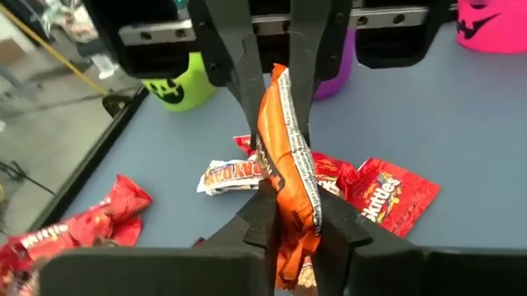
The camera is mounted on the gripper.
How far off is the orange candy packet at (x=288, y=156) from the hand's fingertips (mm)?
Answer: Roughly 25 mm
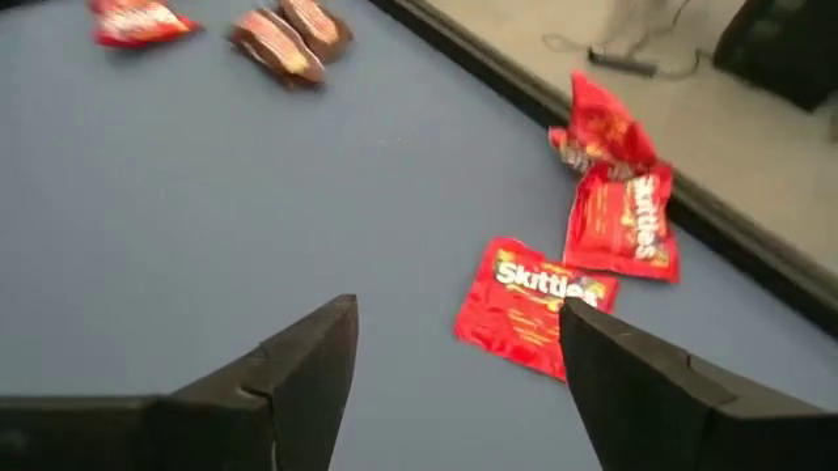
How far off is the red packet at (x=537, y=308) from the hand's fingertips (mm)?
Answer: Roughly 141 mm
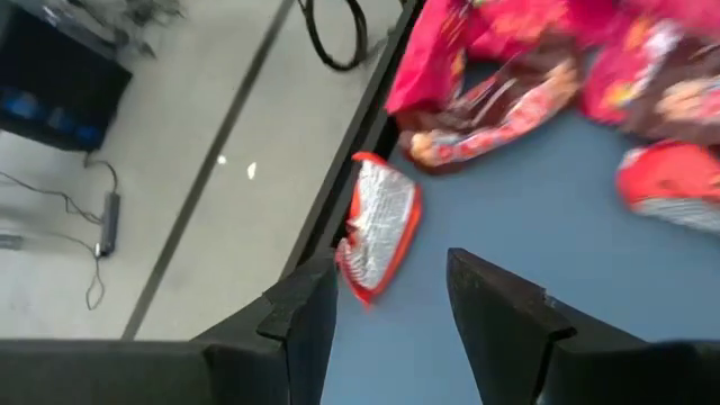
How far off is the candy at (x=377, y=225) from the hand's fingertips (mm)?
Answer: Roughly 55 mm
